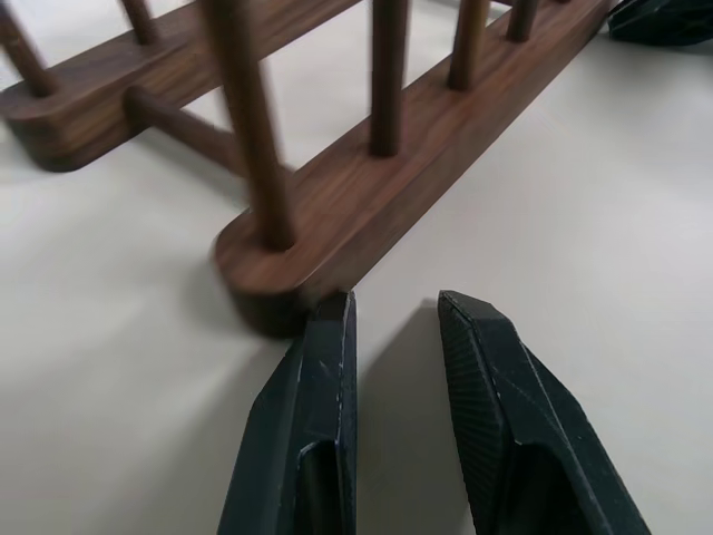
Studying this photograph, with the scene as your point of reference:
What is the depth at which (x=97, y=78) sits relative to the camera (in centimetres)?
13.8

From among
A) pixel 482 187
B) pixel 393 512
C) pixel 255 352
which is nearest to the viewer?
pixel 393 512

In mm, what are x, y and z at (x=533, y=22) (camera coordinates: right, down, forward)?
(59, -82, 145)

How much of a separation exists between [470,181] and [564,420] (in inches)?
3.42

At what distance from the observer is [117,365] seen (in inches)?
3.86

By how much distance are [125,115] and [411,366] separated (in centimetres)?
12.5

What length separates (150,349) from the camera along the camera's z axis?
10.1cm

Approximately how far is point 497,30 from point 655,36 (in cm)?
8.1

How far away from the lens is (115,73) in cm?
14.0

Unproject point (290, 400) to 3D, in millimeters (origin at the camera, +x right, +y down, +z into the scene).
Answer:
(-10, 20, 66)

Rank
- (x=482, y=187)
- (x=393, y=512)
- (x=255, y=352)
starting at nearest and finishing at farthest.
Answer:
(x=393, y=512) < (x=255, y=352) < (x=482, y=187)

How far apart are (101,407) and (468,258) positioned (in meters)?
0.092

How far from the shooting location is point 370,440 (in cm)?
8.8

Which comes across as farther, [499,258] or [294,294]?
[499,258]

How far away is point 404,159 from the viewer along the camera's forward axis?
11.0cm

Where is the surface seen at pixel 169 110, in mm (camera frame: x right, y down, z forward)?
(-58, -50, 137)

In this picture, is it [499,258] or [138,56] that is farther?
[138,56]

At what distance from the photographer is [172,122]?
13.6 cm

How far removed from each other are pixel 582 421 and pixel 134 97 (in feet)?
0.501

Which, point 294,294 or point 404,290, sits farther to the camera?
point 404,290

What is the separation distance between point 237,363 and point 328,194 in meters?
0.044

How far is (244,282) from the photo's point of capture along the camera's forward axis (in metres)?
0.088

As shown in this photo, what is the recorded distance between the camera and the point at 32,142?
5.25 inches
